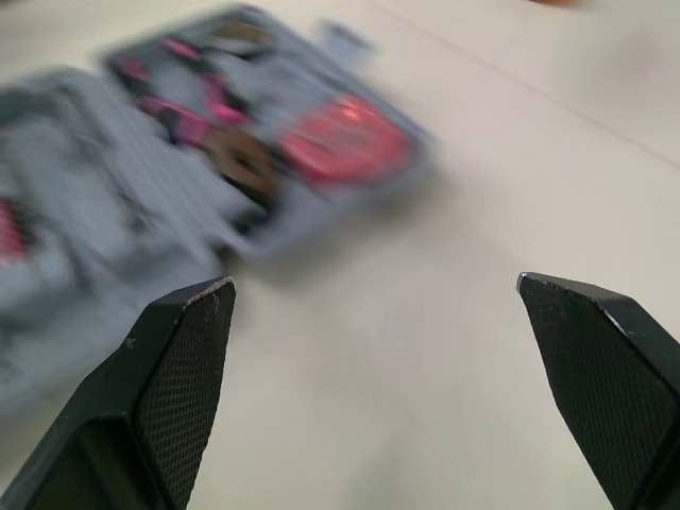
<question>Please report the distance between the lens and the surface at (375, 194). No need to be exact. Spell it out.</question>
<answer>twenty-two centimetres</answer>
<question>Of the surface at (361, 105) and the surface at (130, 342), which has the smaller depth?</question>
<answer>the surface at (130, 342)</answer>
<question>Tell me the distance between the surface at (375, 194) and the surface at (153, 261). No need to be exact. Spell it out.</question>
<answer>eleven centimetres</answer>
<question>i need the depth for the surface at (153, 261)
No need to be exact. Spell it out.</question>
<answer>nineteen centimetres</answer>
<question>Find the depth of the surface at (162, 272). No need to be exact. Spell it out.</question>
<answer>eighteen centimetres</answer>
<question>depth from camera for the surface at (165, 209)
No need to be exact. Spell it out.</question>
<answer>twenty centimetres</answer>
